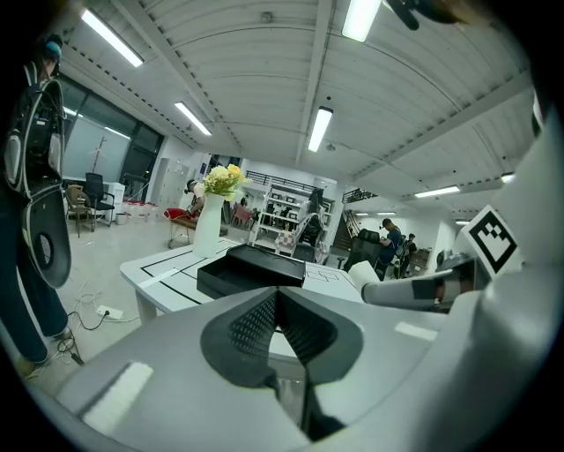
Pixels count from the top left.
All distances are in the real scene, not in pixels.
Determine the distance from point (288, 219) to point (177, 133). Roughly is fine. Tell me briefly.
roughly 4.3 metres
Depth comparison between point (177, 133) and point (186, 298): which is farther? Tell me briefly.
Point (177, 133) is the more distant one.
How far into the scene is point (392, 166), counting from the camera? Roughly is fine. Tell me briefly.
Point (392, 166) sits about 2.2 metres away.
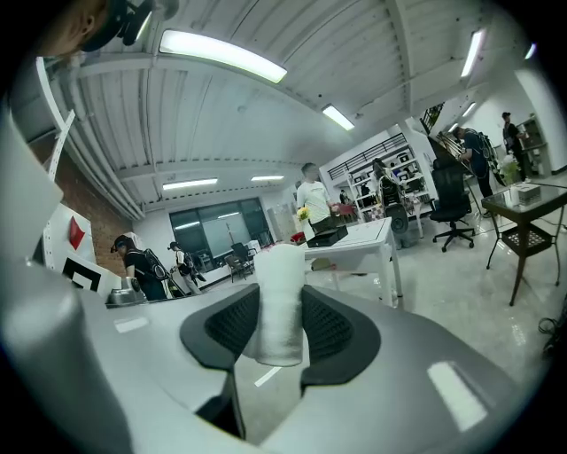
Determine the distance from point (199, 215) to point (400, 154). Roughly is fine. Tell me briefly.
roughly 6.5 metres
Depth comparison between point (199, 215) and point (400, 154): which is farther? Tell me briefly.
Point (199, 215) is the more distant one.
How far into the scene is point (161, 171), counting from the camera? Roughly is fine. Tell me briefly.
Point (161, 171) sits about 1.9 metres away.
